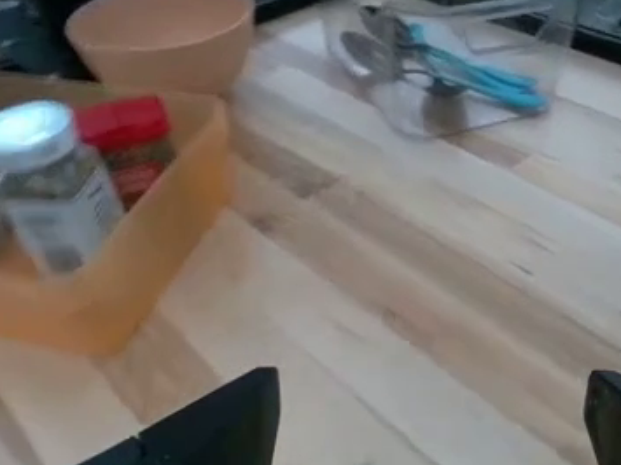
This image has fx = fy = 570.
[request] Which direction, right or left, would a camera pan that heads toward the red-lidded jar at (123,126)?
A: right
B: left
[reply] B
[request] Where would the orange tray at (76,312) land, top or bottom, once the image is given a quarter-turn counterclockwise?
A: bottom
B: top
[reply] A
